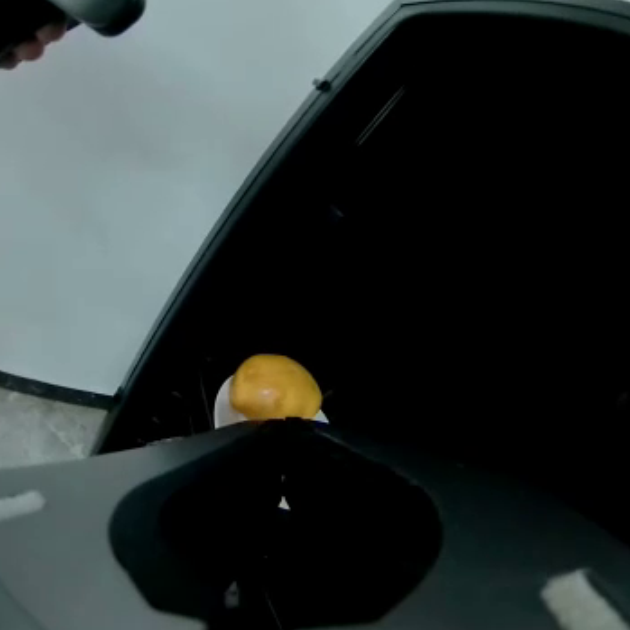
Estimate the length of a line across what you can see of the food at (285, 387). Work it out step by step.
True size ≈ 8.1 cm
Endpoints: (231, 387), (318, 387)
Size in pixels = 318 − 231 = 87 px
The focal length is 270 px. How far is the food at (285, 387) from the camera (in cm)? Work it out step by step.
Depth = focal length × true size ÷ size in pixels = 270 × 8.1 ÷ 87 = 25.1 cm
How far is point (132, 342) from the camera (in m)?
0.591
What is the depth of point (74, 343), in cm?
53.8
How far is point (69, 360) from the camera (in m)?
0.563
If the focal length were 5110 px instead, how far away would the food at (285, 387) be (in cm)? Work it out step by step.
Depth = focal length × true size ÷ size in pixels = 5110 × 8.1 ÷ 87 = 475.8 cm
